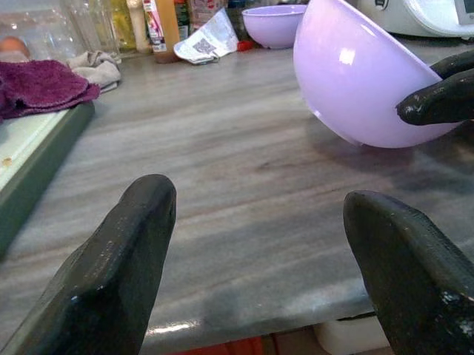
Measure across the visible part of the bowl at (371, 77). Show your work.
True span ~ 7.1 cm
Edge pixels: (330, 129), (400, 43)
Span in the image = sqrt((400 - 330)**2 + (129 - 43)**2) = 111 px
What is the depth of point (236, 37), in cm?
58.8
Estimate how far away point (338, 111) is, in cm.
19.3
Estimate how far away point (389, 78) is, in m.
0.163
